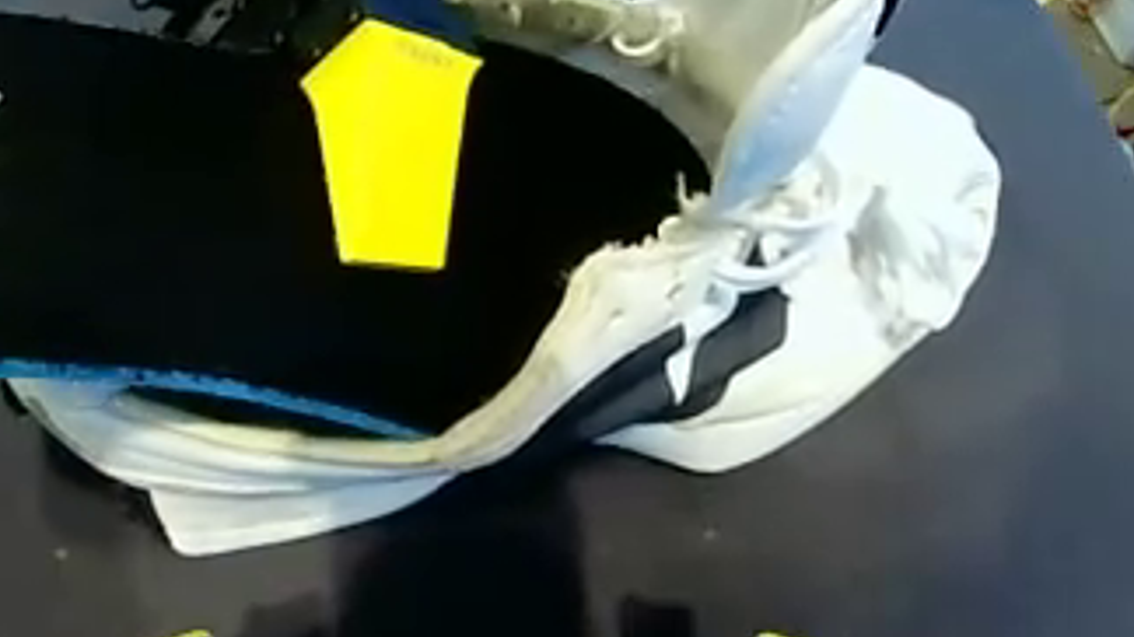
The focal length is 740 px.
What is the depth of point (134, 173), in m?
0.10
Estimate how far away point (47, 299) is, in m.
0.09
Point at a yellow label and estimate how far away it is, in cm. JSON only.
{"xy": [390, 96], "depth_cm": 11.4}
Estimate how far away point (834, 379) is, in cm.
18.6
